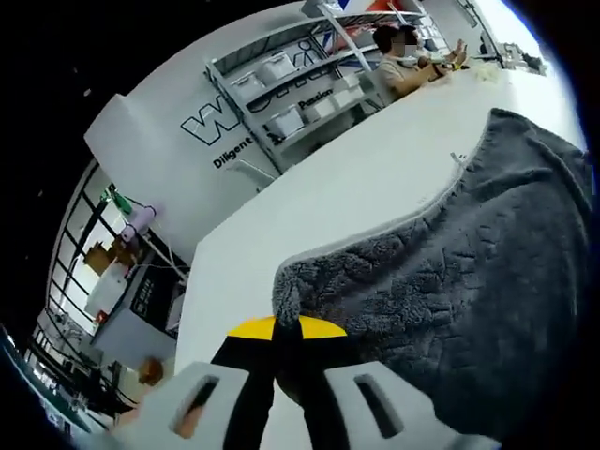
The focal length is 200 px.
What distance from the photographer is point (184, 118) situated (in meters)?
1.65

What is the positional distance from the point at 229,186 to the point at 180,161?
0.64 metres

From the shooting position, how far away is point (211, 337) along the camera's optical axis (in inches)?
11.87

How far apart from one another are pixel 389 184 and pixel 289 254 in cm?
23.2

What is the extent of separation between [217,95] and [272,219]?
1982mm

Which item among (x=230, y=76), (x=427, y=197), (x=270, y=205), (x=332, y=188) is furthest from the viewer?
(x=230, y=76)

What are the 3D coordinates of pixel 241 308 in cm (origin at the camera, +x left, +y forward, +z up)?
(9.7, 32.0, -14.7)

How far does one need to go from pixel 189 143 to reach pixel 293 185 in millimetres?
1783

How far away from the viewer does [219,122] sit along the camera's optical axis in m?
1.81

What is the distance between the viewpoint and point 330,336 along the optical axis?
8.6 cm

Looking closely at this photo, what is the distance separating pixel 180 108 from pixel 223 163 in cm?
84.8

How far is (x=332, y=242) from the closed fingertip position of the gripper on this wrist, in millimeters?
206

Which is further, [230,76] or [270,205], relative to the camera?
[230,76]

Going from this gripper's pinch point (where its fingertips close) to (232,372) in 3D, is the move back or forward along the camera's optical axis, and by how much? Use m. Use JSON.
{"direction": "back", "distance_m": 0.069}

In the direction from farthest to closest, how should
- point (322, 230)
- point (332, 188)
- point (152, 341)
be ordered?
point (152, 341)
point (332, 188)
point (322, 230)

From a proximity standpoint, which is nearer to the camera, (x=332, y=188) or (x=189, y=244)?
(x=332, y=188)

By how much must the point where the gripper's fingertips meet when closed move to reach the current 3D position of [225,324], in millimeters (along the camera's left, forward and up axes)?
(124, 183, -127)

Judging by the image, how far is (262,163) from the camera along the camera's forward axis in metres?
2.12

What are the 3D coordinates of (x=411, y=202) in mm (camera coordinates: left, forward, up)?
(-182, 275, 36)

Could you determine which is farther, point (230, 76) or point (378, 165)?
point (230, 76)

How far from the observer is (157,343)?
1285mm

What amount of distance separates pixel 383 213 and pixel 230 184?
2.04 meters

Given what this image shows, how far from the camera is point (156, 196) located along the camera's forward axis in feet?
5.93

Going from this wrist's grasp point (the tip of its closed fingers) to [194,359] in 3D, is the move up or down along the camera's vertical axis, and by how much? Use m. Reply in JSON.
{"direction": "down", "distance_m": 0.202}

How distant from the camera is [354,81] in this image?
185.2cm

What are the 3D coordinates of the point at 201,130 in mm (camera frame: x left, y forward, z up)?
(1016, 1767, 1017)

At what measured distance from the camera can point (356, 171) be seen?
454mm
